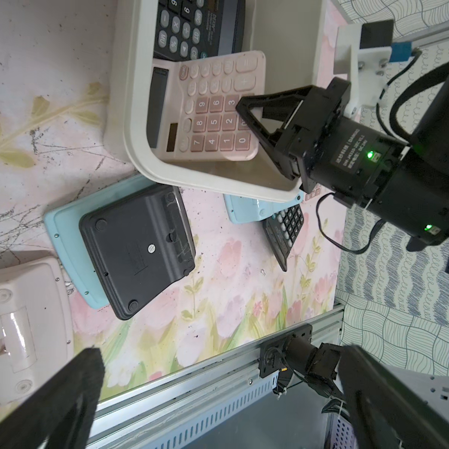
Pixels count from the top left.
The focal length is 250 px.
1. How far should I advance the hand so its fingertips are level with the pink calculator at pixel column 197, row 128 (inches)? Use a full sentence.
Looking down the gripper's axis, the fingertips are behind the pink calculator at pixel column 197, row 128 by 10 in.
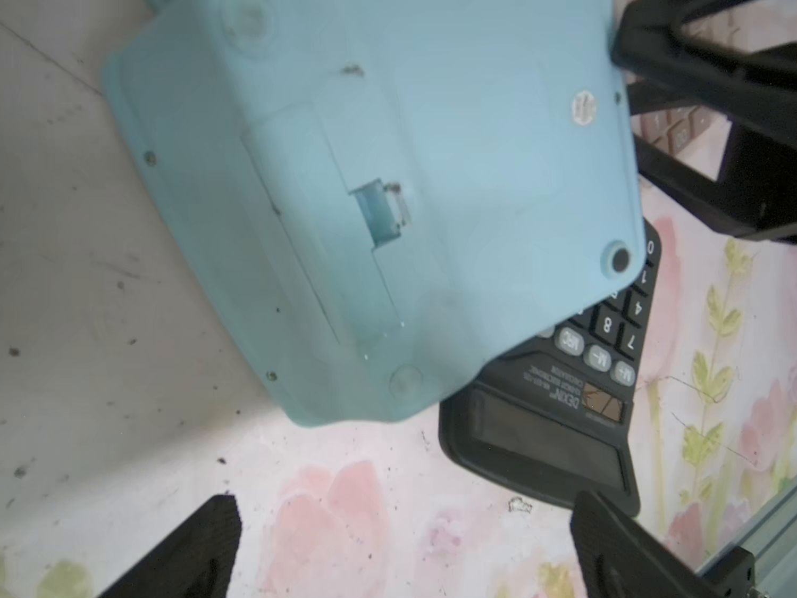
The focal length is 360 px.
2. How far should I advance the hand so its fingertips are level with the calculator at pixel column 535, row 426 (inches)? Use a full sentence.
Looking down the gripper's axis, the fingertips are behind the calculator at pixel column 535, row 426 by 2 in.
